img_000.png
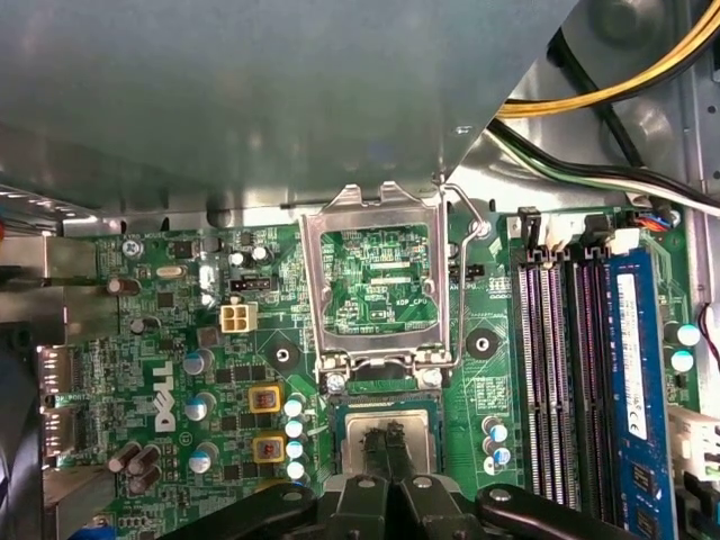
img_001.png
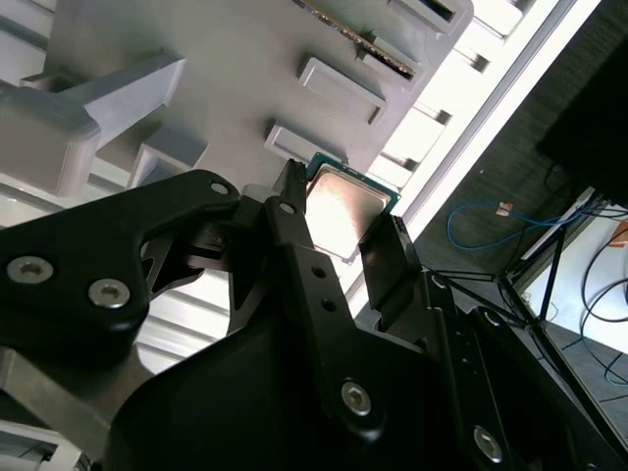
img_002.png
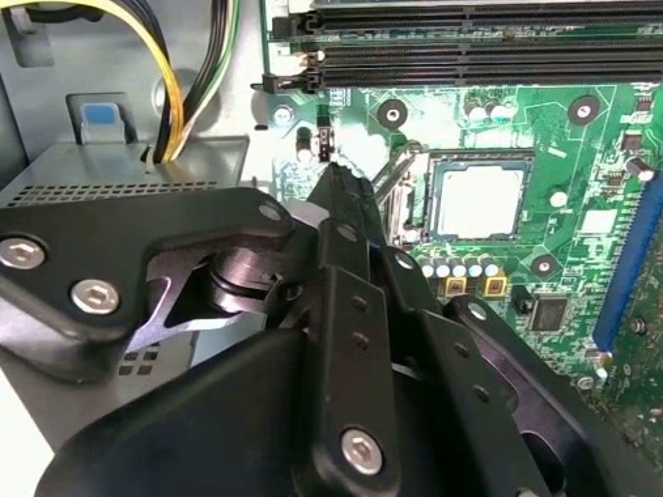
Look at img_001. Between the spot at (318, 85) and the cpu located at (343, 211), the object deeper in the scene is the spot at (318, 85).
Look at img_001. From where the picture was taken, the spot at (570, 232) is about 116.1 cm away.
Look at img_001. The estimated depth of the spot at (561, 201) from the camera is 125.8 cm.
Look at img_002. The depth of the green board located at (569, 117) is 20.8 cm.
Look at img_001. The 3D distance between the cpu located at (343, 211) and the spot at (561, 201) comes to 137.1 cm.
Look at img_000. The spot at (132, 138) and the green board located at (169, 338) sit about 9.3 cm from each other.
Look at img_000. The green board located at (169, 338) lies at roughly 17.0 cm from the camera.
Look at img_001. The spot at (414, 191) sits 30.0 cm from the camera.
